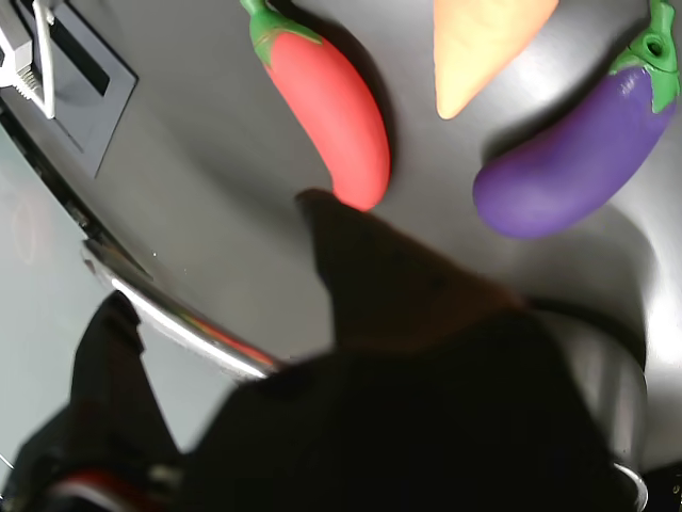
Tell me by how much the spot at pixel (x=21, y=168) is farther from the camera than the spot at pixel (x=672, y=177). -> The spot at pixel (x=21, y=168) sits 26.4cm further back.
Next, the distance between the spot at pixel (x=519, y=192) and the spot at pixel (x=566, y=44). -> Looks like 7.6cm.
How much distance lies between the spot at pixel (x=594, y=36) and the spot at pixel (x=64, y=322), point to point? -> approx 54.1cm
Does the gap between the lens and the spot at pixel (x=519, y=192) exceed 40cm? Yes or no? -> No
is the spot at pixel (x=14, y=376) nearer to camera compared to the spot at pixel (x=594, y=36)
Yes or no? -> No
